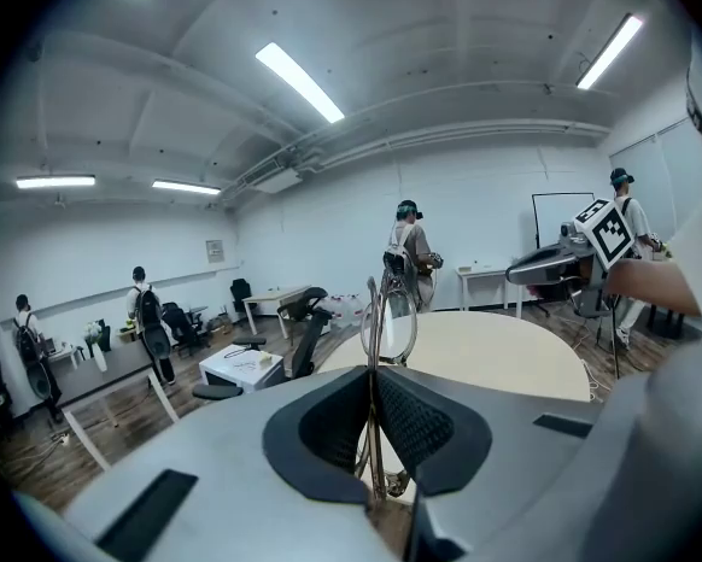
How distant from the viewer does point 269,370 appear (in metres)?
0.908

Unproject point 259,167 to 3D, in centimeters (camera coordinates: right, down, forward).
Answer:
(-158.8, -193.6, 267.5)

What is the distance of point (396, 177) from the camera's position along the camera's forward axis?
2684mm

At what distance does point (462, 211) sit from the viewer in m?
2.369

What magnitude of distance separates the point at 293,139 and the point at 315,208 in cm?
131.2

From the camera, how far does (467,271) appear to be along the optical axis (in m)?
2.115

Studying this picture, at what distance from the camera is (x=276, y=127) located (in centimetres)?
227.8

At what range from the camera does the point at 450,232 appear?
2.501 meters

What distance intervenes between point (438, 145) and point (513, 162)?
122.5 centimetres

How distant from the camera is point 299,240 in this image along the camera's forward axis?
3661 millimetres

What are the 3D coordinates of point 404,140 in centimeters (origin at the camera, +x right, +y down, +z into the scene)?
(72.4, -199.1, 211.5)

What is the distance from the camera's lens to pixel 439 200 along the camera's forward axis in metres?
2.482

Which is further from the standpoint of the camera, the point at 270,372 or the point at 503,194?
the point at 503,194

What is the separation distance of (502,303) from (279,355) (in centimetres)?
352.6

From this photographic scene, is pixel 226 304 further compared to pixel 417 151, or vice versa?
pixel 226 304

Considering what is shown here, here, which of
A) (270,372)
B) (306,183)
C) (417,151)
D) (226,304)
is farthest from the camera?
(226,304)

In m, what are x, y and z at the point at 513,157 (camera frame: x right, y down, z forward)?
(2.459, -1.927, 1.843)

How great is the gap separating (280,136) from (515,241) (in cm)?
406.0

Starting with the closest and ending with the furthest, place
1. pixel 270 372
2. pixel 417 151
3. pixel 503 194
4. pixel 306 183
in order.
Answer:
1. pixel 270 372
2. pixel 503 194
3. pixel 417 151
4. pixel 306 183

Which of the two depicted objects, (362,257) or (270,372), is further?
(362,257)

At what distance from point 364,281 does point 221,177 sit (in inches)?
137.71

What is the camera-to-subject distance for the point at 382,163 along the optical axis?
8.935 ft

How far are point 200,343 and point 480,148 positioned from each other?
6268 millimetres
